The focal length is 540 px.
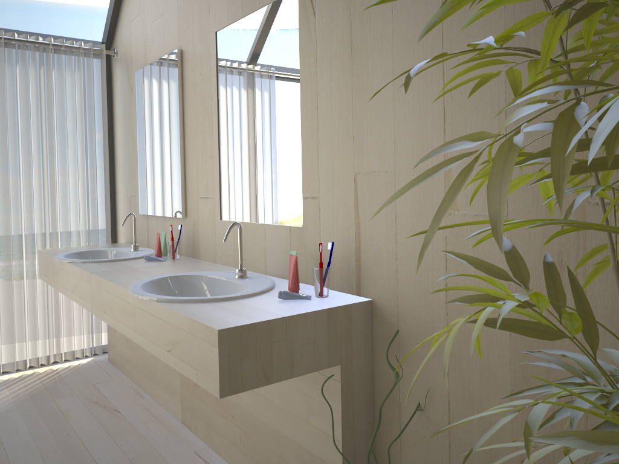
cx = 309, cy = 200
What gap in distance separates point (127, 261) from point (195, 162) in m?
0.60

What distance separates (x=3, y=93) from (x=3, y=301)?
126cm

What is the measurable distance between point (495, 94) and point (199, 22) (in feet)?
5.66

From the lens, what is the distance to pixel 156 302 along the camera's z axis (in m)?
1.68

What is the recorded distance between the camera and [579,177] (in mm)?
1135

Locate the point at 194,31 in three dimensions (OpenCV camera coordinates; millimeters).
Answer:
(-561, -828, 2623)

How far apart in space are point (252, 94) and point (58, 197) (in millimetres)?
1903

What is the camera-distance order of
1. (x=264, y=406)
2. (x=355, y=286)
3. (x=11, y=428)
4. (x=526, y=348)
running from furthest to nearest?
(x=11, y=428), (x=264, y=406), (x=355, y=286), (x=526, y=348)

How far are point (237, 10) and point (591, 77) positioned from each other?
67.7 inches

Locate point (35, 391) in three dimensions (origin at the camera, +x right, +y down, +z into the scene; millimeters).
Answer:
(-1545, 1085, 3023)

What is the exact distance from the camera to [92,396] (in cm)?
294

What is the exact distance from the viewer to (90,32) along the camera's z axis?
12.8 m

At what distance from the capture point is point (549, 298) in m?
0.61

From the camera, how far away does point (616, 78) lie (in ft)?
3.51

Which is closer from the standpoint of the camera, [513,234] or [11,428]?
[513,234]

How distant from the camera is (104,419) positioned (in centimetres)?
264

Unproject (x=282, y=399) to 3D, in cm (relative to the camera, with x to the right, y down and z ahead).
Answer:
(-9, 69, 185)

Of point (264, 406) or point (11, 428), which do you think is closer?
point (264, 406)

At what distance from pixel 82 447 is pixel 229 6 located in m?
2.04

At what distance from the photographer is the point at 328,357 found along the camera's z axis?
1.56 meters

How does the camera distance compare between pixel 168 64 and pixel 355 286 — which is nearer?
pixel 355 286

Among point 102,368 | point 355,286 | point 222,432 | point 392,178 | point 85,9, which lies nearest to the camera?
point 392,178

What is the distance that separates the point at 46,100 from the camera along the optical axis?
3419mm
